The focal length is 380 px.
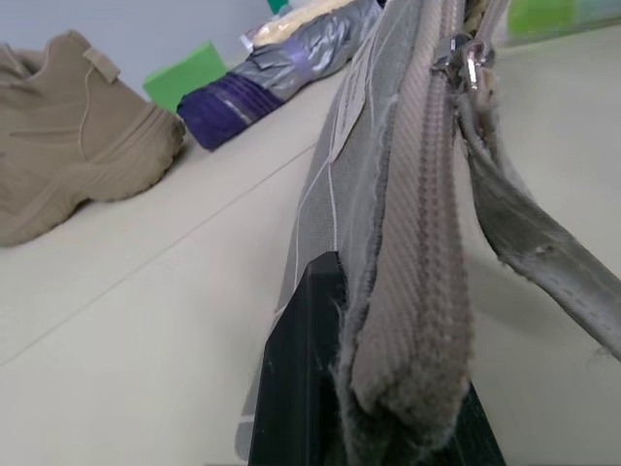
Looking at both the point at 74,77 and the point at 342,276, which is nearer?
the point at 342,276

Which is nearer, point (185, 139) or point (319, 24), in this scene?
point (319, 24)

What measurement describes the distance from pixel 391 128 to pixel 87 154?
35.7cm

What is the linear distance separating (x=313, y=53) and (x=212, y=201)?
165mm

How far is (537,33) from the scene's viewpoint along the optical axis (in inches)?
9.42

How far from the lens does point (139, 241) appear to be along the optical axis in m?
0.29

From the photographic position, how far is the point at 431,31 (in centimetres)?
7.6

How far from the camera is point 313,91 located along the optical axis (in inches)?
13.56

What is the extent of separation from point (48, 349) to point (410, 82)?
27.1 cm

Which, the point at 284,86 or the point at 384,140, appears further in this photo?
the point at 284,86

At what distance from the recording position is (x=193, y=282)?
0.22 metres

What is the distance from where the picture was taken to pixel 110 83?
0.34 metres

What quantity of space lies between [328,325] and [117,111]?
351mm

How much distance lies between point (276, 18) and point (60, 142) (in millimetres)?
233

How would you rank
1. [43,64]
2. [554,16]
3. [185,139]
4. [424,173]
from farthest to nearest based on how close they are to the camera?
1. [185,139]
2. [43,64]
3. [554,16]
4. [424,173]

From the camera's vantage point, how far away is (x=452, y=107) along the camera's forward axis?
0.07 meters

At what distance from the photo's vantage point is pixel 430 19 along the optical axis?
7.8 cm

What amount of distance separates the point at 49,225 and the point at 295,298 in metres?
0.42

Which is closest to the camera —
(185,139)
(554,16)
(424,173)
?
(424,173)

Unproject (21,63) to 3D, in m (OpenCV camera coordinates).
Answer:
(-0.233, -0.139, 0.307)

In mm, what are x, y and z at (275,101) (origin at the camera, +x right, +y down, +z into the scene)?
(-32, -120, 346)

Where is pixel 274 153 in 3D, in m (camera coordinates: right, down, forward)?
(-0.028, -0.061, 0.293)

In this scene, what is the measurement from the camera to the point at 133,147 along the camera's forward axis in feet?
1.14
